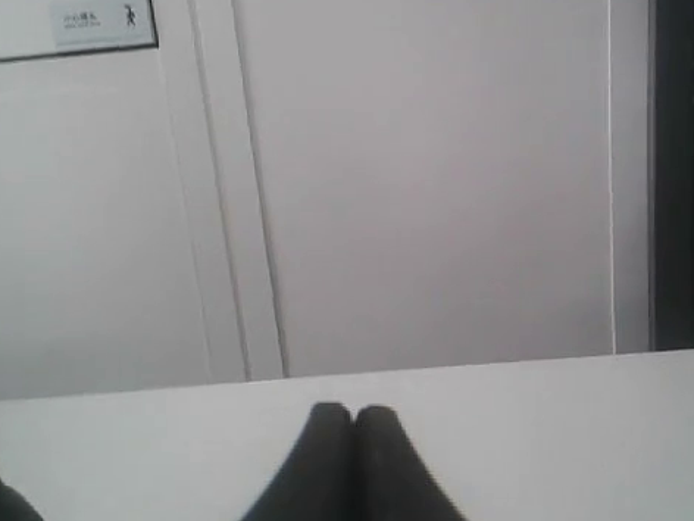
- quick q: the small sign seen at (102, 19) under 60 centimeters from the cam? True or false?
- False.
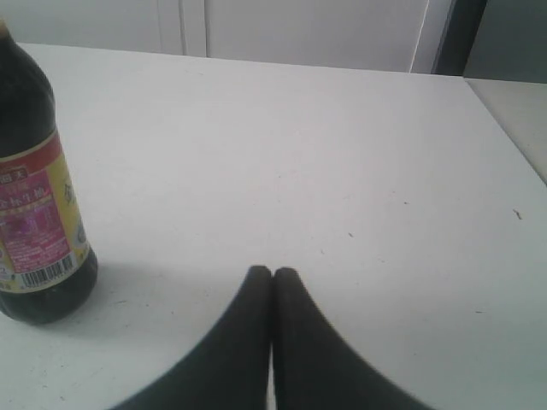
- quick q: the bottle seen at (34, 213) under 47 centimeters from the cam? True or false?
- True.
